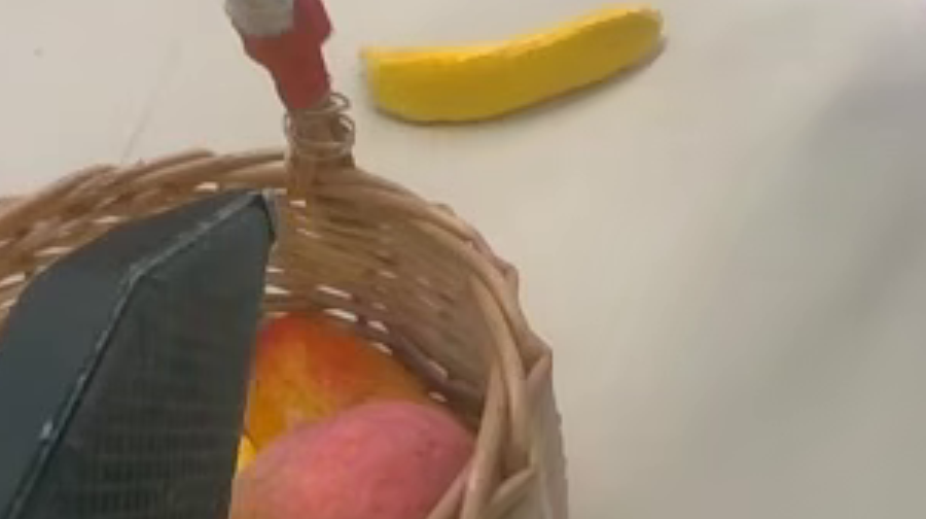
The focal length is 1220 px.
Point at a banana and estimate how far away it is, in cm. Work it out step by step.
Position in the image: (424, 84)
Opposite edges: (370, 93), (660, 45)
Size in the image = √((660 - 370)² + (93 - 45)²) = 294 px
Actual size ≈ 14.3 cm
Distance from the camera = focal length × actual size / size in the image = 1220 × 14.3 / 294 = 59.3 cm
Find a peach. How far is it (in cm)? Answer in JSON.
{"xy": [344, 489], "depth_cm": 27.5}
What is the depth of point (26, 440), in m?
0.063
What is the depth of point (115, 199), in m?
0.359
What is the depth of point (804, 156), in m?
0.526
